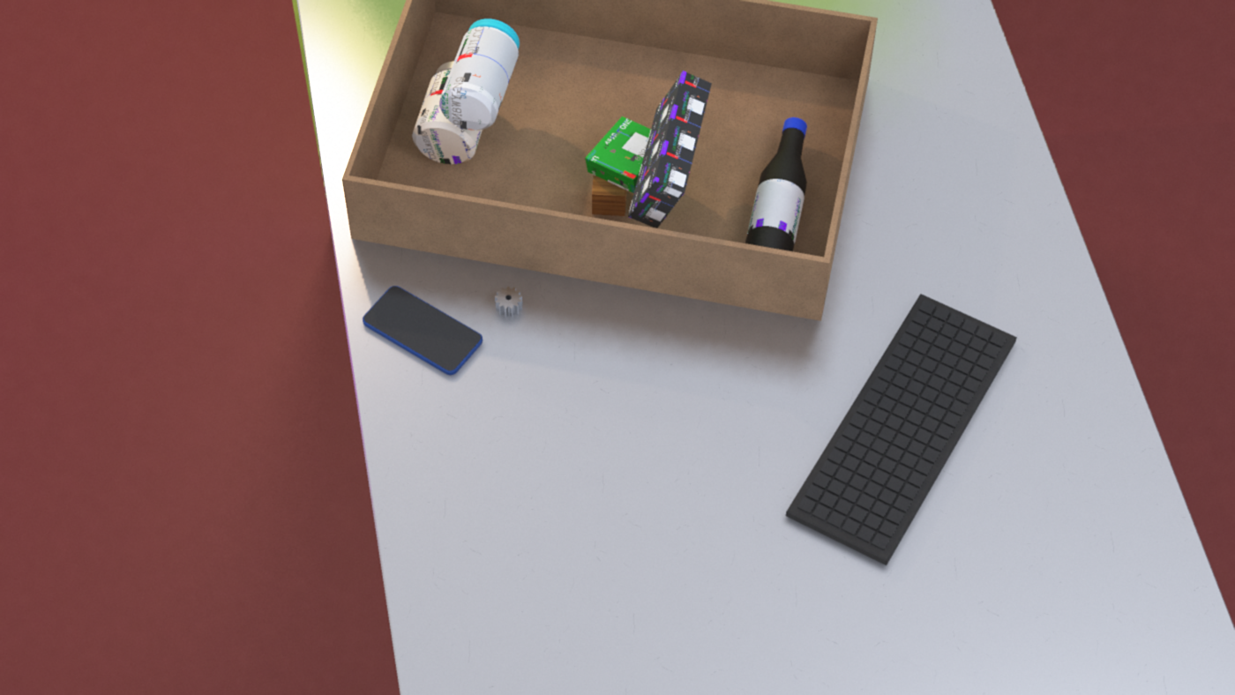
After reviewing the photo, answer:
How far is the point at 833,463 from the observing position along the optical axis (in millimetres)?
2566

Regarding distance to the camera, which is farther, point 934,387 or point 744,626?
point 934,387

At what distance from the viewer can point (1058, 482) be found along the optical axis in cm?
257.3

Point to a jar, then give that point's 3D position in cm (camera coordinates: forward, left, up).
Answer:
[480, 75], at (272.0, 17.0, 33.7)

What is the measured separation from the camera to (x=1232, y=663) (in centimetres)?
244.2

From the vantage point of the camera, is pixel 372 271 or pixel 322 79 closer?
pixel 372 271

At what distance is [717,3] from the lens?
285.2 cm

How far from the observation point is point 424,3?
114.55 inches

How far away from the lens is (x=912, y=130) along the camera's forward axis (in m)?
2.87

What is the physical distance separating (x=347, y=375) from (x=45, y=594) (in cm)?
59.8

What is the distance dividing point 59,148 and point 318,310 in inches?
23.51

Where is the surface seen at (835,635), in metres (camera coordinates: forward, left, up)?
(2.460, -0.245, -0.323)

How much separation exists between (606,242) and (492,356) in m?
0.20

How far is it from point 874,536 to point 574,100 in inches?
29.51

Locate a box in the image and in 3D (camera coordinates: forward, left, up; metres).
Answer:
(669,150), at (2.632, -0.063, 0.236)

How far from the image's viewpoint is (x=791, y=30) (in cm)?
286.3

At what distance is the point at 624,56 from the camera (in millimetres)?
2938

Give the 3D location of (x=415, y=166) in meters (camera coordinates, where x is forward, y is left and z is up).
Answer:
(2.831, 0.261, 0.234)

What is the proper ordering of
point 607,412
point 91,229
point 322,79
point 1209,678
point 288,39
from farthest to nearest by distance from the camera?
point 288,39 → point 91,229 → point 322,79 → point 607,412 → point 1209,678
